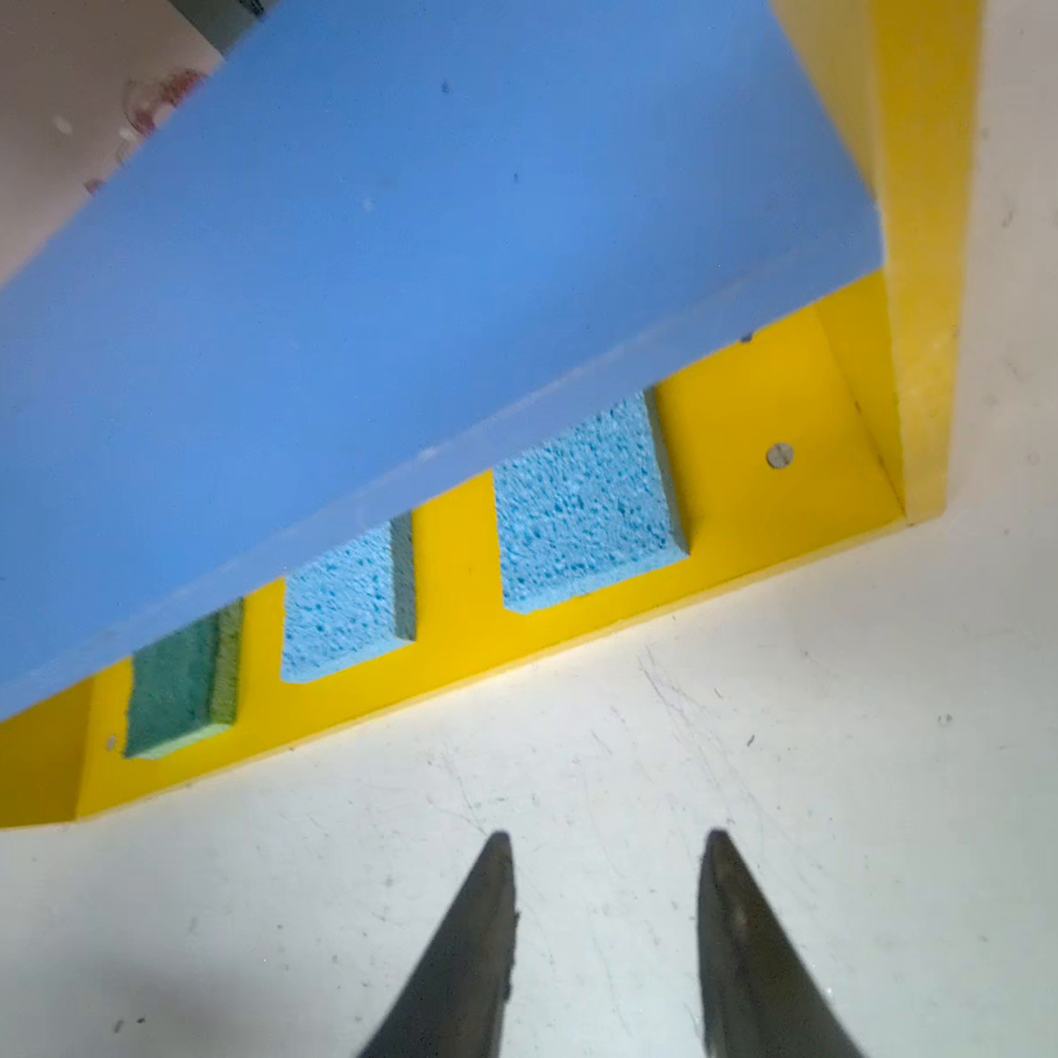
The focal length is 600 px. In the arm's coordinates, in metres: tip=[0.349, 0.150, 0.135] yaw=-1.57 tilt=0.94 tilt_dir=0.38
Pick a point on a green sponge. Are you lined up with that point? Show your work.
Green sponge: pixel (182, 707)
Spot straight below the gripper: (773, 813)
Gap right in the picture ≈ -0.294 m
Gap up in the picture ≈ 0.044 m
Picture right, in the arm's axes = (cos(yaw), sin(yaw)) = (cos(-1.57), sin(-1.57)) = (0.001, -1.000)
Picture up, in the arm's axes = (-sin(yaw), cos(yaw)) = (1.000, 0.001)
Move = gap right × picture right + gap up × picture up = -0.294 × (0.001, -1.000) + 0.044 × (1.000, 0.001) = (0.044, 0.294) m
Target = tip + move = (0.349, 0.150) + (0.044, 0.294) = (0.393, 0.444) m
Distance to move = √(0.044² + 0.294²) = 0.297 m
Lined up (within 0.02 m)? 0.297 ≥ 0.02, so no
